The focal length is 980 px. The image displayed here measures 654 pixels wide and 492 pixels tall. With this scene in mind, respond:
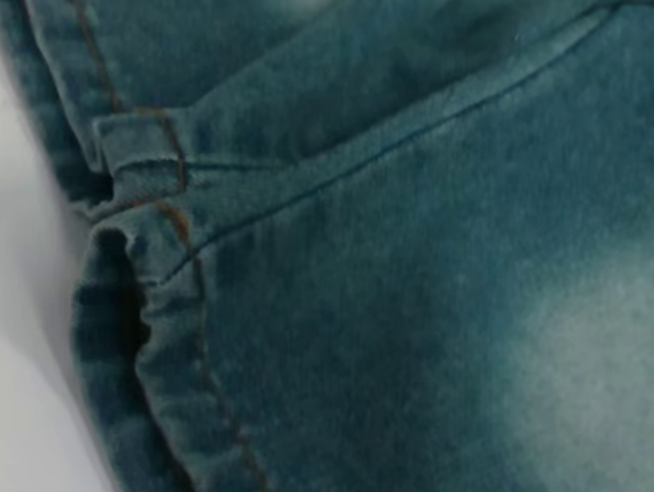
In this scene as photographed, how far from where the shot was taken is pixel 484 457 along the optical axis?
230 mm

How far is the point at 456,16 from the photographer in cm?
31.5

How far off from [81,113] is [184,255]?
0.180ft

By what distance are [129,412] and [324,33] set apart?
11.2 cm

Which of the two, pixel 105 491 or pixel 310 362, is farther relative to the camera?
pixel 310 362

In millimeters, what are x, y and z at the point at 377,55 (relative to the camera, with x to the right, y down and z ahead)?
(14, -51, 268)

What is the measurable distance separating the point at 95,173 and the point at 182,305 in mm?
45

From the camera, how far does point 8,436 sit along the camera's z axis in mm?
190

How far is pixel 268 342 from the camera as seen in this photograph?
22.1cm

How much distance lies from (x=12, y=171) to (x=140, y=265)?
0.047 m

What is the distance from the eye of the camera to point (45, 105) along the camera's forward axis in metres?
0.241

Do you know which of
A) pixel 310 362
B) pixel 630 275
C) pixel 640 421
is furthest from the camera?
pixel 630 275

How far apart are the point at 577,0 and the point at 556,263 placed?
0.095 metres

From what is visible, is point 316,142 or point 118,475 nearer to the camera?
point 118,475

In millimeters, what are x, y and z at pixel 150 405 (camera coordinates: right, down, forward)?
(-37, 33, 202)

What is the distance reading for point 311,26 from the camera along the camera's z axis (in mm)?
259

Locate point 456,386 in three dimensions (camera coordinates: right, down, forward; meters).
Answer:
(0.032, 0.034, 0.238)

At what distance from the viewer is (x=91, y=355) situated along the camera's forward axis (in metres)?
0.202

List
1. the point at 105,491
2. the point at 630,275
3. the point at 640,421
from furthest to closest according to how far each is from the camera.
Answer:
the point at 630,275, the point at 640,421, the point at 105,491

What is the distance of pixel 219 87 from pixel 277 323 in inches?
2.19

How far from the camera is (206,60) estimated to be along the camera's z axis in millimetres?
271

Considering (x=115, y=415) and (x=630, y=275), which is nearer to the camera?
(x=115, y=415)

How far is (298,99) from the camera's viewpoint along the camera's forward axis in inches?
9.52
